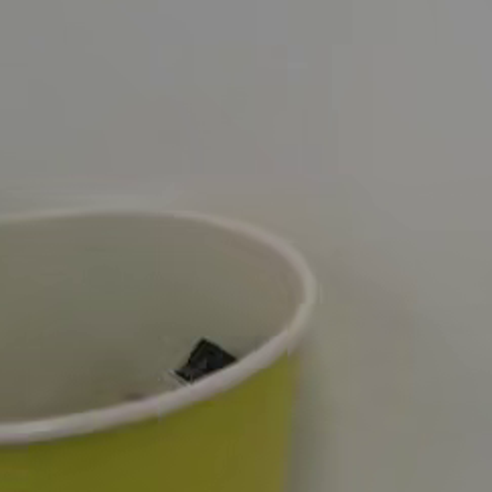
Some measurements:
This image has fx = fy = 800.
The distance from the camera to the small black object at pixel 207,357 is 15 in.
